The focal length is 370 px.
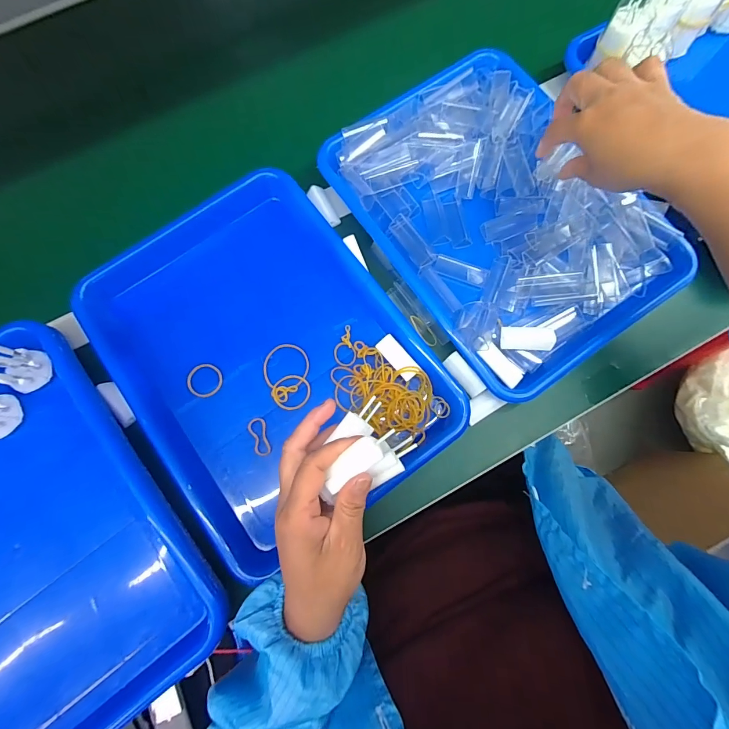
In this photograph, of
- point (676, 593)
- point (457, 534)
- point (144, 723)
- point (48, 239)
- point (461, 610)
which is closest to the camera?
point (676, 593)

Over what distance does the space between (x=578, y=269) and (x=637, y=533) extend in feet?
0.793

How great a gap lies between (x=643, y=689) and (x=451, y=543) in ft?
0.629

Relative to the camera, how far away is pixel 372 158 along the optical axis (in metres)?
0.392

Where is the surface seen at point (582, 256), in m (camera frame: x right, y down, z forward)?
(0.215, -0.106, 0.367)

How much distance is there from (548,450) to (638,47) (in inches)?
16.37

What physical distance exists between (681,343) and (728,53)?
1.233 feet

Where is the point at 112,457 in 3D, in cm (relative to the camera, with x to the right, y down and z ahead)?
(-21.0, 7.8, 31.1)

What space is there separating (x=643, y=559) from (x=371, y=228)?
34.8 cm

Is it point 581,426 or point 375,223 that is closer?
point 375,223

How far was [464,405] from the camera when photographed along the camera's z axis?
0.335 metres

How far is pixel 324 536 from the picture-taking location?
243mm

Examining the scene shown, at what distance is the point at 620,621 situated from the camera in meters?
0.192

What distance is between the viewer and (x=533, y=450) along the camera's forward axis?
0.433 metres

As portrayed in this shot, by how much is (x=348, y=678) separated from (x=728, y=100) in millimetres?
748

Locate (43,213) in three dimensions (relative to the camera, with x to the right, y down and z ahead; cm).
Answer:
(-86.5, -40.8, 100.4)

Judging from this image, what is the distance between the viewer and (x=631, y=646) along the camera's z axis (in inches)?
7.12

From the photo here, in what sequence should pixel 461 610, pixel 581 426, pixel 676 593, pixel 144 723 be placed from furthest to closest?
pixel 581 426 → pixel 144 723 → pixel 461 610 → pixel 676 593

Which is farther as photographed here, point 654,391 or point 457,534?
point 654,391

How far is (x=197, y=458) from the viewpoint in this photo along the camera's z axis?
34.5 centimetres

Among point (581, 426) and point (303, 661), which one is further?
point (581, 426)

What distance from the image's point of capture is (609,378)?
0.369 m

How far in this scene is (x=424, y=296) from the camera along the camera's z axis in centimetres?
36.1
